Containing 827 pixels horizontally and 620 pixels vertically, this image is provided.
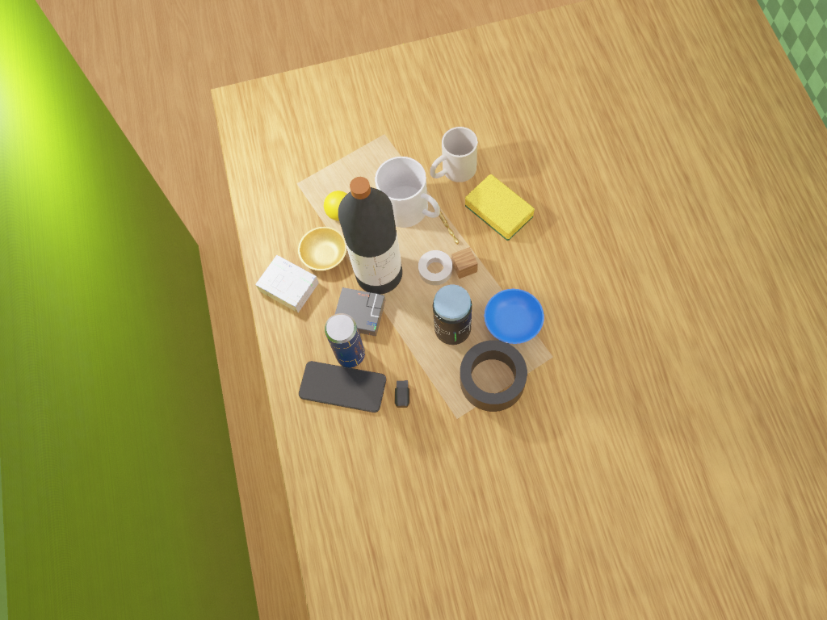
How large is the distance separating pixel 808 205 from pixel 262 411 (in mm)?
1329

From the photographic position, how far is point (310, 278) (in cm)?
145.3

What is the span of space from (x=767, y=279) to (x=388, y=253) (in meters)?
0.688

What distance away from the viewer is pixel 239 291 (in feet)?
7.133

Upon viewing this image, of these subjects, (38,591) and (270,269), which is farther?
(270,269)

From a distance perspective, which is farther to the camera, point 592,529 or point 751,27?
point 751,27

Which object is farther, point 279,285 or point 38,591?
point 279,285

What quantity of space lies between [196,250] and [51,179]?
0.957 meters

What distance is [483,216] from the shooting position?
4.911 feet

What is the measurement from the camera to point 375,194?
1.228 metres

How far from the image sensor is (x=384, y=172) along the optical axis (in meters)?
1.475

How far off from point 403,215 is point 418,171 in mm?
86

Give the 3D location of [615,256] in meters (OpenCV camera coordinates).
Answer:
(0.372, -0.099, 1.472)

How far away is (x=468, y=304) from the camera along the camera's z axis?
4.301 ft

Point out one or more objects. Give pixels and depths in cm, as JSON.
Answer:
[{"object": "box", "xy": [362, 309], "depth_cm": 143.1}]

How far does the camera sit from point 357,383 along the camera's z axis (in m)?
1.396

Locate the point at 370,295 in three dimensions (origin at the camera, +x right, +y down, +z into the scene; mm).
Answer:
(-78, -25, 1440)

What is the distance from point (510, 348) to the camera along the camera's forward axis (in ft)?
4.475
